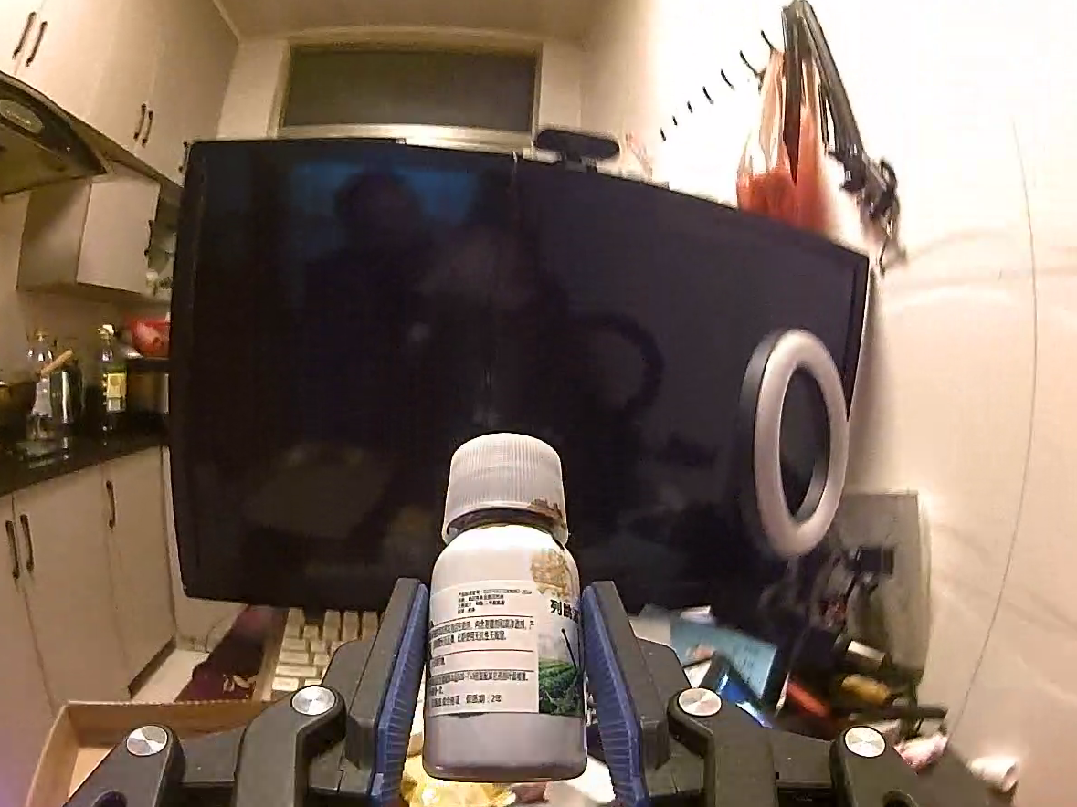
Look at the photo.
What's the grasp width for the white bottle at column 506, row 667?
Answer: ~3.0 centimetres
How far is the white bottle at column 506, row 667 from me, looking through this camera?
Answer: ~9.8 centimetres
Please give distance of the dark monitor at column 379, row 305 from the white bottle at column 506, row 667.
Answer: ~42.1 centimetres
